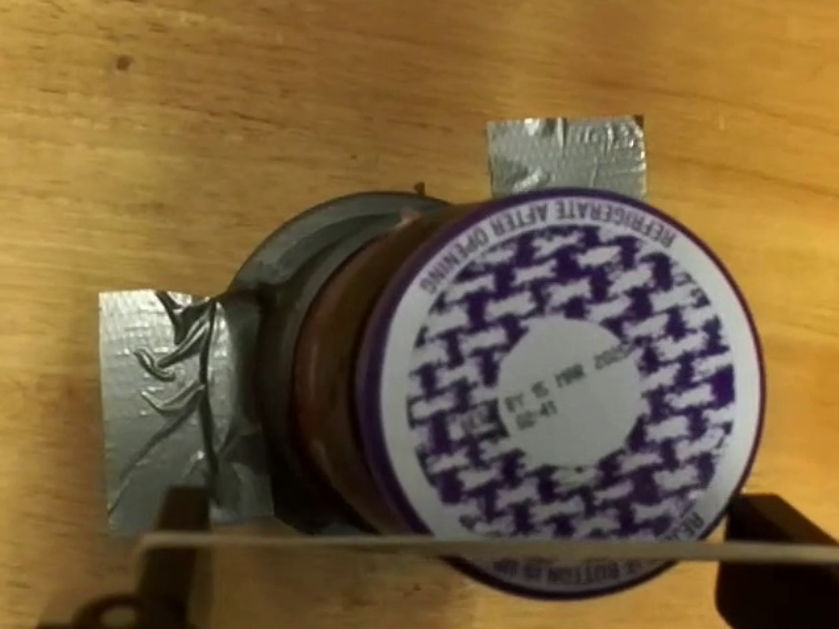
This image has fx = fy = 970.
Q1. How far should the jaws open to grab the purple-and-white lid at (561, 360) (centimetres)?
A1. Approximately 6.5 cm

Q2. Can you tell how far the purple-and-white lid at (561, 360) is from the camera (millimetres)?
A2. Approximately 153 mm

